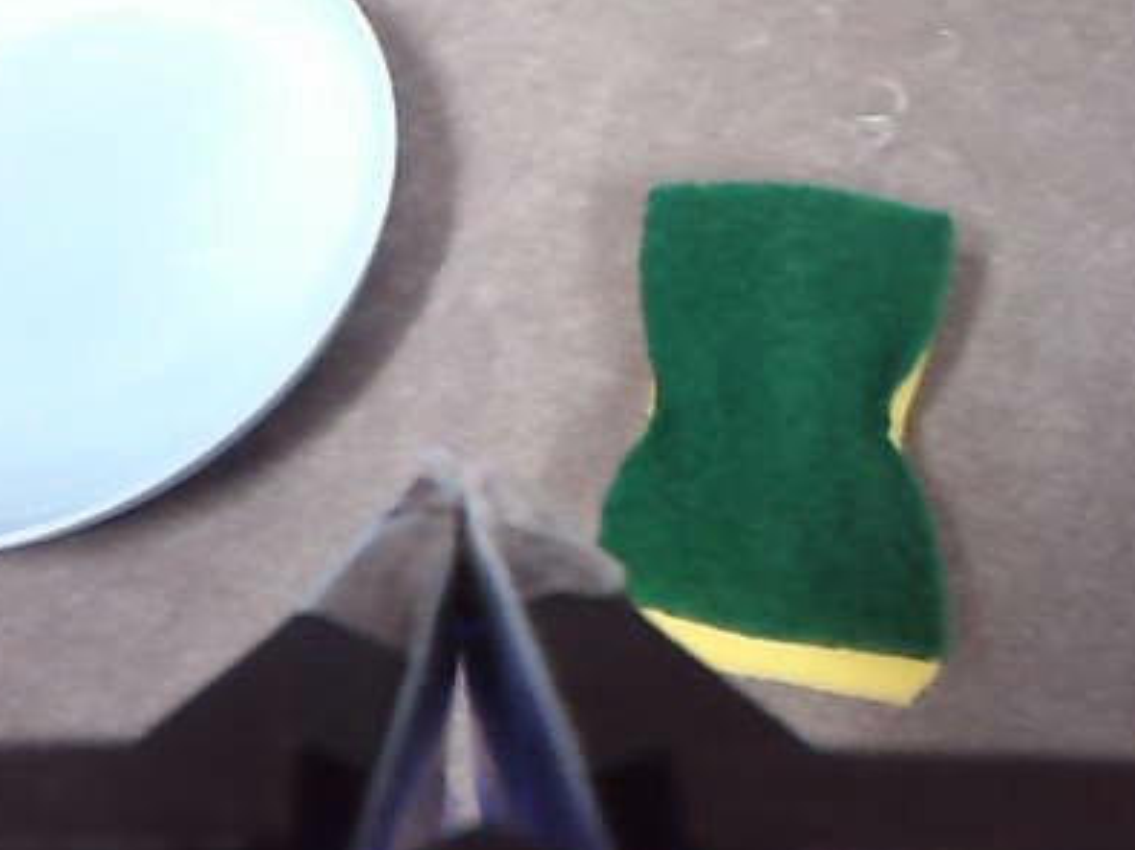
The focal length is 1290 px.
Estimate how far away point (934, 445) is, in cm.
29.0
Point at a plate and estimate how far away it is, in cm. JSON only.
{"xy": [27, 220], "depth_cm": 35.3}
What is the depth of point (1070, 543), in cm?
27.5
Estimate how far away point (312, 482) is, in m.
0.308
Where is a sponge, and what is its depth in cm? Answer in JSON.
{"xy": [770, 528], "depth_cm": 25.1}
